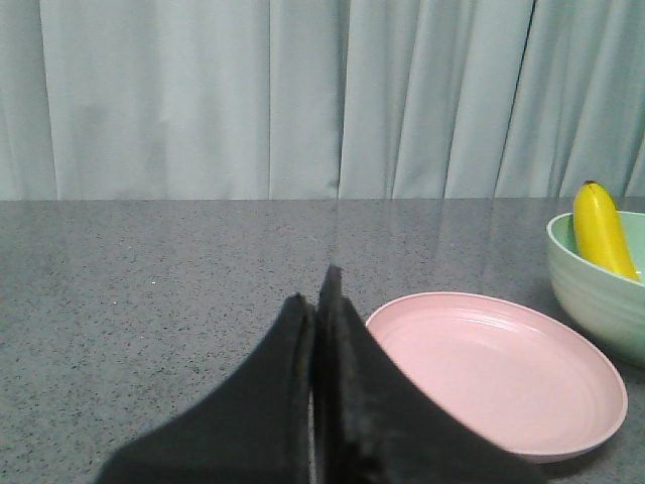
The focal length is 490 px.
depth from camera for the plate @ (504, 368)
Tell me briefly. Answer: About 16.1 in from the camera.
Please tell me whether the surface at (407, 198) or the surface at (445, 450) is farther from the camera. Answer in a sentence. Answer: The surface at (407, 198) is deeper.
The surface at (327, 168) is less than 70 in from camera, true? Write 1 for yes and 0 for no. Answer: 1
Where along the depth axis is the surface at (375, 231), counting from the camera? Answer in a sentence. Answer: It's 27.6 in away.
Check whether the surface at (5, 372) lies at a greater depth than the surface at (509, 339). Write 1 for yes and 0 for no. Answer: 0
